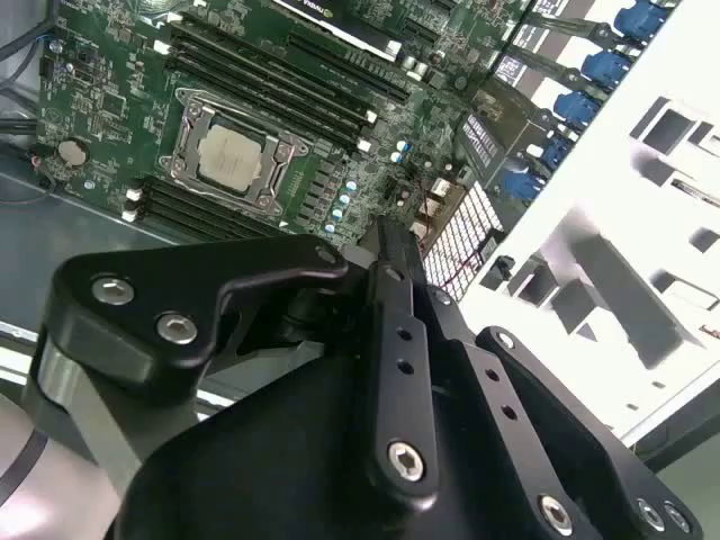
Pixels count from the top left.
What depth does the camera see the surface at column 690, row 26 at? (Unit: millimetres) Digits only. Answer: 156
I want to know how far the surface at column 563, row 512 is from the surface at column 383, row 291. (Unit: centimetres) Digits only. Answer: 6.0
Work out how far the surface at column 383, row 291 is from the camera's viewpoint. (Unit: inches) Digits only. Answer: 4.4
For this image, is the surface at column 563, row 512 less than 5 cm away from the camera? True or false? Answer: false
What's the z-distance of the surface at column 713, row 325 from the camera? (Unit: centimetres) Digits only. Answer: 43.6
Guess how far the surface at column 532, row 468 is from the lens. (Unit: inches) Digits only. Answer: 2.9
